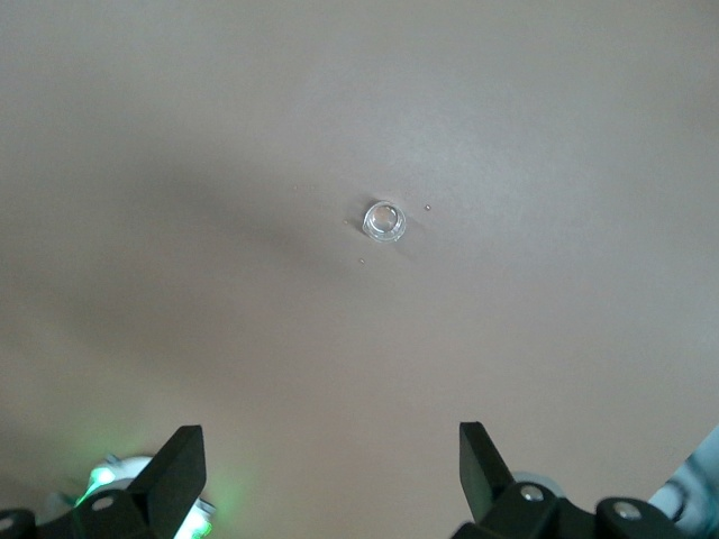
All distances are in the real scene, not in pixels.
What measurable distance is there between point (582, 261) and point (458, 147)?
0.775 ft

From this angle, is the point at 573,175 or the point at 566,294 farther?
the point at 566,294

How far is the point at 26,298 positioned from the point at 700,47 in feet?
3.173

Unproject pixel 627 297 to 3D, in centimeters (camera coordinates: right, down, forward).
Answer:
(37.8, 3.7, 61.5)

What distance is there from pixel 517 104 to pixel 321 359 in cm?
44.0

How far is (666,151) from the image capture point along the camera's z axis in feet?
1.862

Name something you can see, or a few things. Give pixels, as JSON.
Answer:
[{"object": "small clear glass", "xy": [385, 221]}]

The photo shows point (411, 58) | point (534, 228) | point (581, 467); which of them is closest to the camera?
point (411, 58)

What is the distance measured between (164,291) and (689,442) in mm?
829

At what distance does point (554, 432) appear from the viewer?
2.192ft

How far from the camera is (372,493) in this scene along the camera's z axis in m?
0.700

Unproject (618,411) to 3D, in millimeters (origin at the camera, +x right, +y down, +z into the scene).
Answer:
(392, 214, 658)

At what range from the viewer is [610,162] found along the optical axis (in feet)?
1.874

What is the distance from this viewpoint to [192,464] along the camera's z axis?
0.140 m

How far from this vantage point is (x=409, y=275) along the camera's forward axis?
2.004 feet

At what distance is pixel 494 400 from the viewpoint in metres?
0.657

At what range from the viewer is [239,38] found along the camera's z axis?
53.9 centimetres

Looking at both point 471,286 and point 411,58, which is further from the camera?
point 471,286
